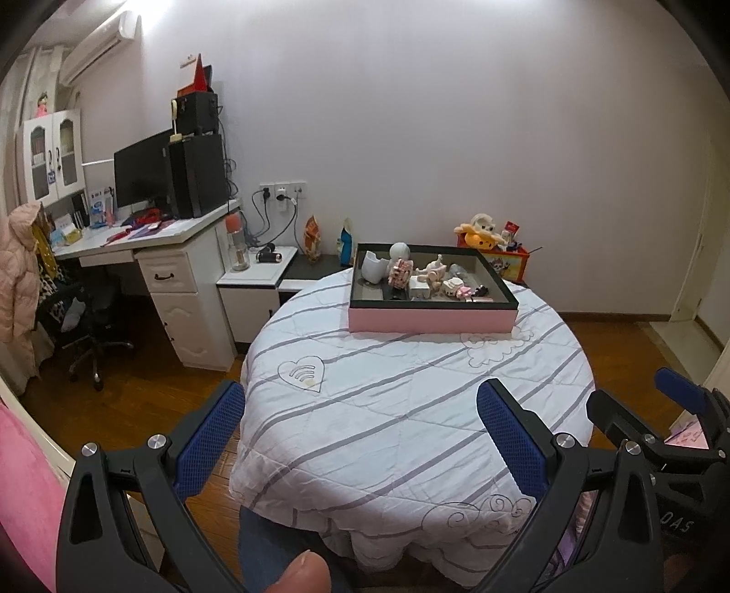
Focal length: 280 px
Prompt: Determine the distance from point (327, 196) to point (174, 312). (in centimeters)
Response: 91.6 cm

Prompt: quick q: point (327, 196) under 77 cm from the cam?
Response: nope

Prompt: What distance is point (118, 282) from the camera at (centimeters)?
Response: 125.8 cm

